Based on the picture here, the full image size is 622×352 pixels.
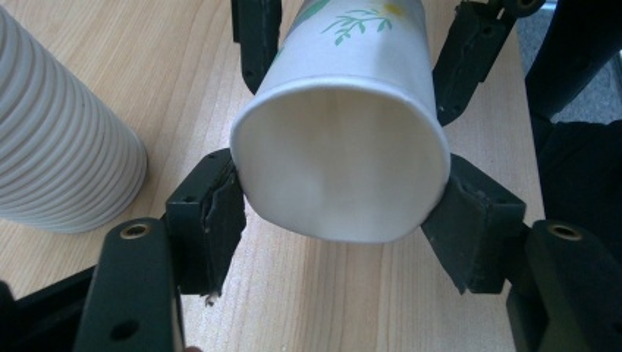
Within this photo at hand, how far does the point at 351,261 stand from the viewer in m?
0.168

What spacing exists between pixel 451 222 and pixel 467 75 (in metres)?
0.051

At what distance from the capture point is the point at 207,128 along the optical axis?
20.2 centimetres

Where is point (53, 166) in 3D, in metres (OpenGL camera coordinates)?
(-0.105, 0.004, -0.129)

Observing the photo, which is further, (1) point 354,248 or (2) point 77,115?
(1) point 354,248

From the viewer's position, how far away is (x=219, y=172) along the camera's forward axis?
3.28 inches

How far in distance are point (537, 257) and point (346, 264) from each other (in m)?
0.114

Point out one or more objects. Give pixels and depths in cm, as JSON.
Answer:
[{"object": "white paper cup", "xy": [341, 169], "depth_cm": 8.4}]

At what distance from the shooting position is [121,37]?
233 mm

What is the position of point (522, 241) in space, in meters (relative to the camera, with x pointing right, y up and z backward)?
(0.047, -0.015, -0.070)

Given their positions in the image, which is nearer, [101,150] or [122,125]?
[101,150]

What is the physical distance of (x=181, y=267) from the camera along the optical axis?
7.6cm

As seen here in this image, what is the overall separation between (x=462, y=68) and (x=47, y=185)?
16.6cm

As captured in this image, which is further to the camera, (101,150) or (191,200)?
(101,150)

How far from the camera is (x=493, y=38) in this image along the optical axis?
93mm

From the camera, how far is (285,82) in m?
0.069

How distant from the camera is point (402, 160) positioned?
0.079m

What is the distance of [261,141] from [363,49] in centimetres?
3.2
